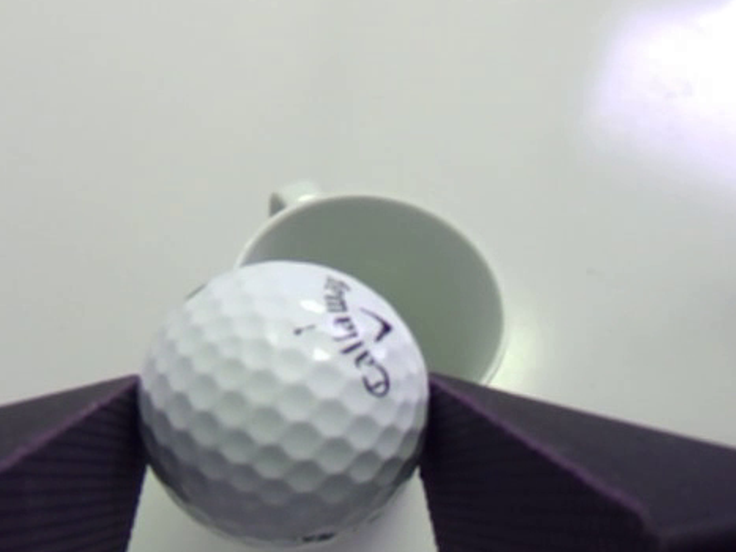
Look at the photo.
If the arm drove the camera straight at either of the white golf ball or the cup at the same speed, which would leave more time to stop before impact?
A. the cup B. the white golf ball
A
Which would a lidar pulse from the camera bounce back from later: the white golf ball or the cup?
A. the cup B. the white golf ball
A
